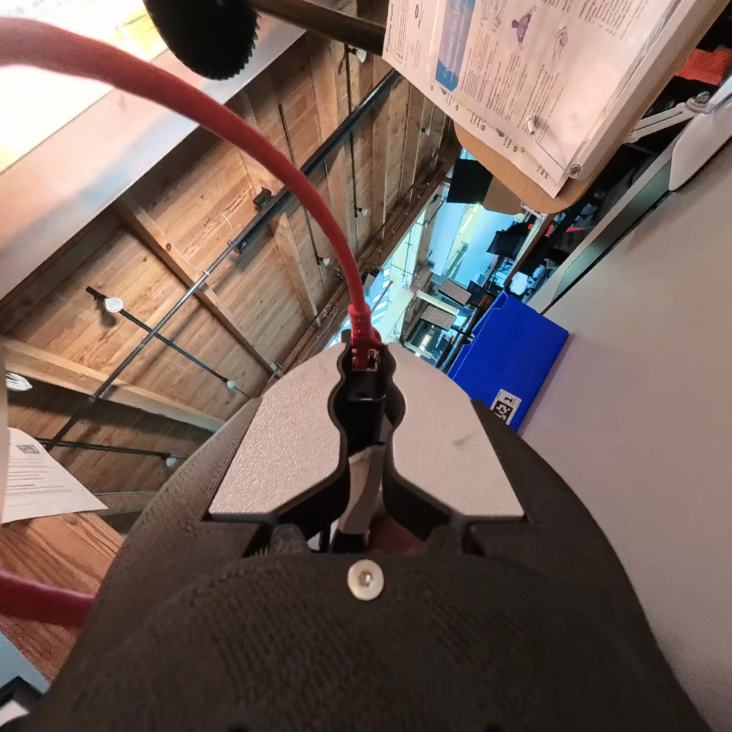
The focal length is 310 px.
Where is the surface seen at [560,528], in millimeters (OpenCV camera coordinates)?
(39, 32, 61)

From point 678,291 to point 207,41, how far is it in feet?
4.32

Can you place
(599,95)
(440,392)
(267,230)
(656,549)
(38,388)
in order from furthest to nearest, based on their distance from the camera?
(267,230), (38,388), (599,95), (656,549), (440,392)

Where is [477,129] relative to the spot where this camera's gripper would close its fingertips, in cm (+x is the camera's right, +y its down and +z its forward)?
(15.6, -32.4, 28.6)

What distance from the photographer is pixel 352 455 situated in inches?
5.86

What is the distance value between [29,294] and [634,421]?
3174 millimetres

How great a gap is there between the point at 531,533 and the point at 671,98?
205.9cm

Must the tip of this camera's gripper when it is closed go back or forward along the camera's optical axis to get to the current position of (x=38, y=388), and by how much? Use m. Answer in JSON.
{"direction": "forward", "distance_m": 2.286}

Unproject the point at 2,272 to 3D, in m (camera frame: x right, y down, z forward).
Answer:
(-1.413, -0.364, 1.195)

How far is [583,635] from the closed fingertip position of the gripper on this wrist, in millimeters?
115

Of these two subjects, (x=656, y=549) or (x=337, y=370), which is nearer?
(x=337, y=370)

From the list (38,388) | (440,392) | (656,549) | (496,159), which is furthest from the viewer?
(38,388)

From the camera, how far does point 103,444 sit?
325.9 cm

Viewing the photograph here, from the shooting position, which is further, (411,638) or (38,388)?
(38,388)

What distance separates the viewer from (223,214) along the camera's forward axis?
3.14 meters

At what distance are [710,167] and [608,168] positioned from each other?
1644 millimetres

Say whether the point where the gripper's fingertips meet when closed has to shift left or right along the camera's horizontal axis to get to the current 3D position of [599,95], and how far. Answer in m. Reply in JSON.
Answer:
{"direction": "right", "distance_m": 0.224}

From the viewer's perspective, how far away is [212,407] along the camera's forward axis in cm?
471.3

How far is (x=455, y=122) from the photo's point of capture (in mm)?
459

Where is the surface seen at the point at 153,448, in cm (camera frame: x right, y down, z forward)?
(-274.8, 106.4, 397.8)

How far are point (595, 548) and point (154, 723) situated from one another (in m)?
0.07

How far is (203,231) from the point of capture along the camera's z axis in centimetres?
303.7

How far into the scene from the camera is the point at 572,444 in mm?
263

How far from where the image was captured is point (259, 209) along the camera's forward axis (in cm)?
355.2

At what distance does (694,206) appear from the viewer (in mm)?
283

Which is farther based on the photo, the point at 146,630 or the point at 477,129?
the point at 477,129

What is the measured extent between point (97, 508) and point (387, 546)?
1080 millimetres
